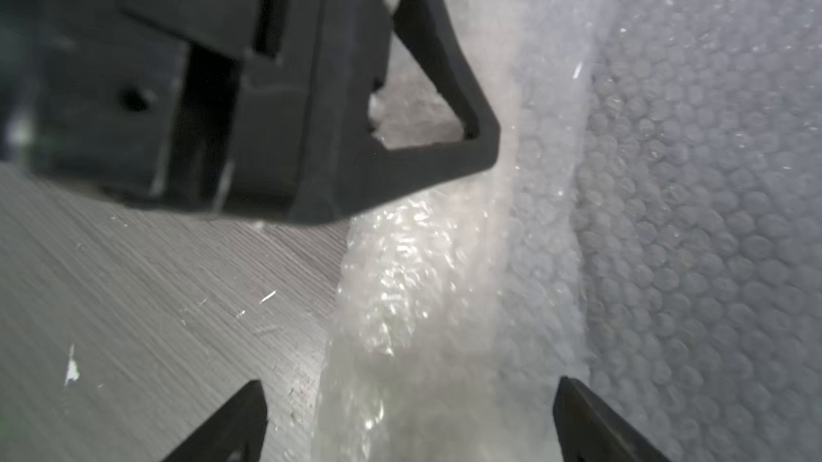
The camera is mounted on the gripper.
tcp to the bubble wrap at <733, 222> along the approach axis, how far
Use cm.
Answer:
6.0 centimetres
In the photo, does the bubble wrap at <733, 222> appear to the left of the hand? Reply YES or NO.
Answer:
NO
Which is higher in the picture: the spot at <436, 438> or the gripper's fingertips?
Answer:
the gripper's fingertips
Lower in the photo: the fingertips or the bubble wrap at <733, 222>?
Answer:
the fingertips
